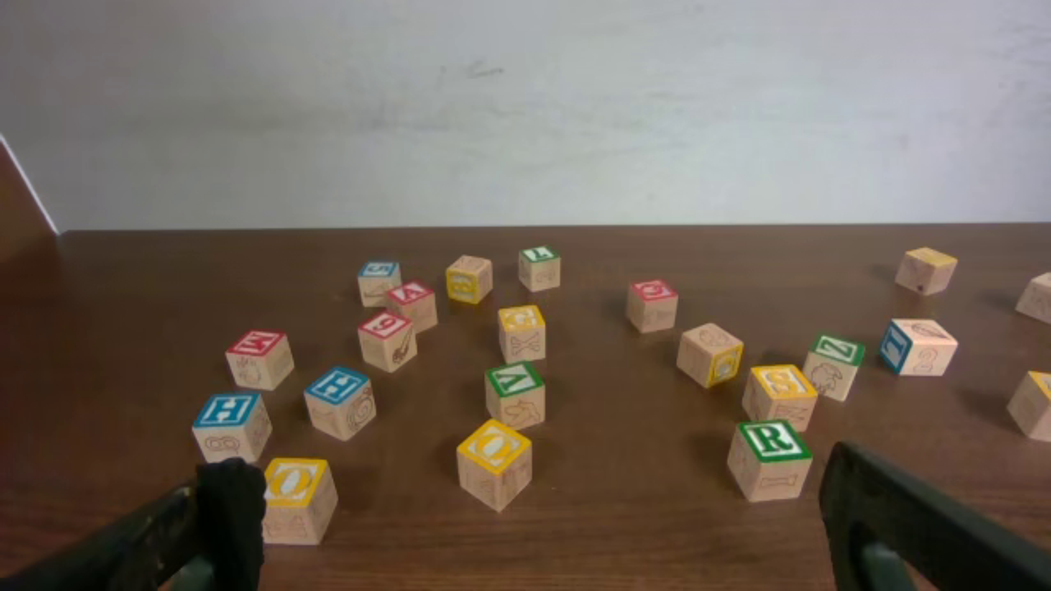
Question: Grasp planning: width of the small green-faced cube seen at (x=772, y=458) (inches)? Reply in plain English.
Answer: The small green-faced cube seen at (x=772, y=458) is roughly 1.8 in across.

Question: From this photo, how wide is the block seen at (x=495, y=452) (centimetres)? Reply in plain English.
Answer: Measured across, the block seen at (x=495, y=452) comes to 4.3 cm.

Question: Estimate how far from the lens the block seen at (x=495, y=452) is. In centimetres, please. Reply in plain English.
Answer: Relative to the camera, the block seen at (x=495, y=452) sits at a depth of 28.8 cm.

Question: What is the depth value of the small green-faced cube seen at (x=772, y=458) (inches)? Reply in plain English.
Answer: From where the picture was taken, the small green-faced cube seen at (x=772, y=458) is about 11.1 in away.

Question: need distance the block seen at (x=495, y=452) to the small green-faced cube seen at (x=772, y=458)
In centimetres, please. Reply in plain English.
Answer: Taking depth into account, the block seen at (x=495, y=452) and the small green-faced cube seen at (x=772, y=458) are 14.8 cm apart.

